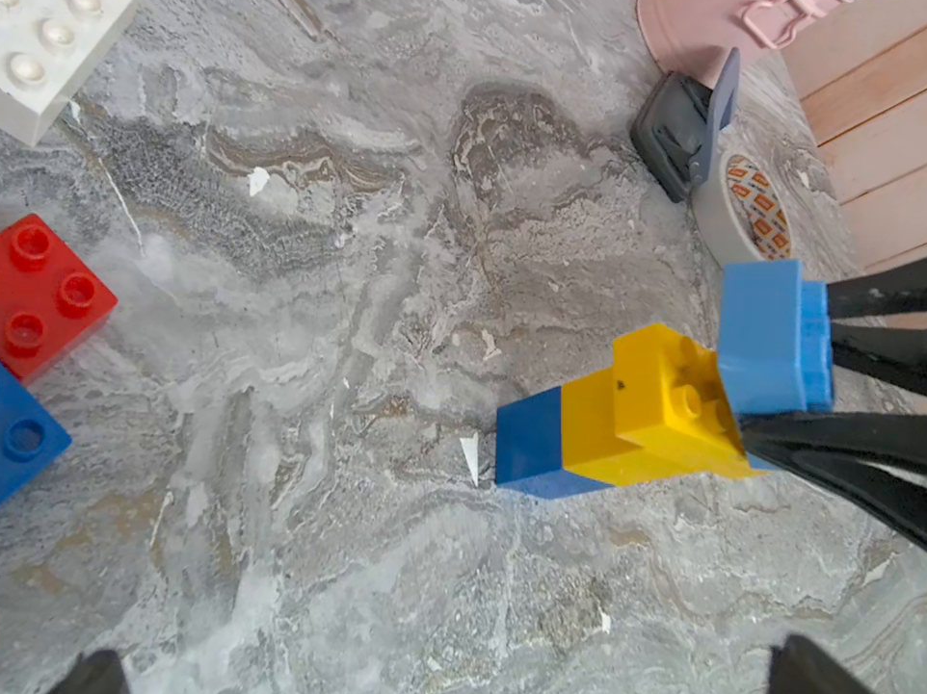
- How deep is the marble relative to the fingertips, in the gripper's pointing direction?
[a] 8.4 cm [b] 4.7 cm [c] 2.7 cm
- a
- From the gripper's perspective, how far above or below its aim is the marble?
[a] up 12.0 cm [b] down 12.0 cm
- b
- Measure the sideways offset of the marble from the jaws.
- Left 0.4 cm
